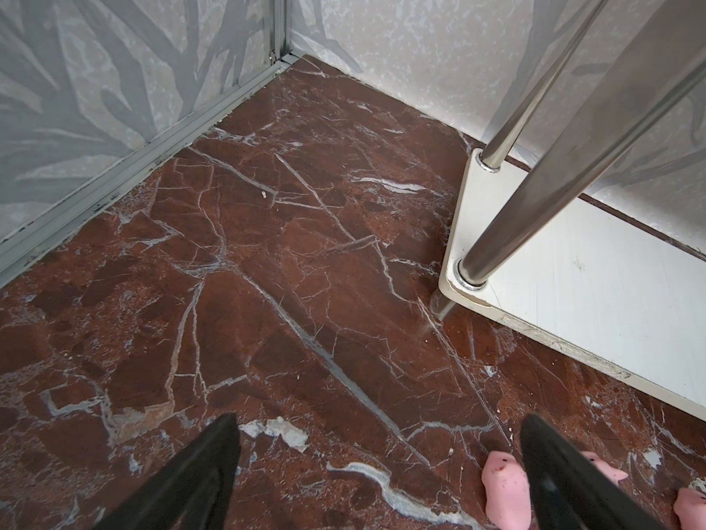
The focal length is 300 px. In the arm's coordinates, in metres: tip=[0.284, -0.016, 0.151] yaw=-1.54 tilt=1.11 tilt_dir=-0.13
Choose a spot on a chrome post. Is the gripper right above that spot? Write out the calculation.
Chrome post: pixel (694, 32)
Spot straight below the gripper: (318, 467)
Gap right in the image: about 0.090 m
Gap up in the image: about 0.111 m
Image right, in the arm's axes = (cos(yaw), sin(yaw)) = (cos(-1.54), sin(-1.54)) = (0.031, -1.000)
Image up, in the arm's axes = (-sin(yaw), cos(yaw)) = (1.000, 0.031)
Move = gap right * image right + gap up * image up = 0.090 * (0.031, -1.000) + 0.111 * (1.000, 0.031) = (0.114, -0.087) m
New position = tip + move = (0.284, -0.016) + (0.114, -0.087) = (0.398, -0.103) m
Distance to move = sqrt(0.114^2 + (-0.087)^2) = 0.143 m
Lined up (within 0.02 m)? 0.143 >= 0.02, so no
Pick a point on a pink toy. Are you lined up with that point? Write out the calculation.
Pink toy: pixel (503, 475)
Spot straight below the gripper: (318, 467)
Gap right in the image: about 0.130 m
Gap up in the image: about -0.006 m
Image right, in the arm's axes = (cos(yaw), sin(yaw)) = (cos(-1.54), sin(-1.54)) = (0.031, -1.000)
Image up, in the arm's axes = (-sin(yaw), cos(yaw)) = (1.000, 0.031)
Move = gap right * image right + gap up * image up = 0.130 * (0.031, -1.000) + (-0.006) * (1.000, 0.031) = (-0.002, -0.130) m
New position = tip + move = (0.284, -0.016) + (-0.002, -0.130) = (0.282, -0.146) m
Distance to move = sqrt((-0.002)^2 + (-0.130)^2) = 0.130 m
Lined up (within 0.02 m)? 0.130 >= 0.02, so no
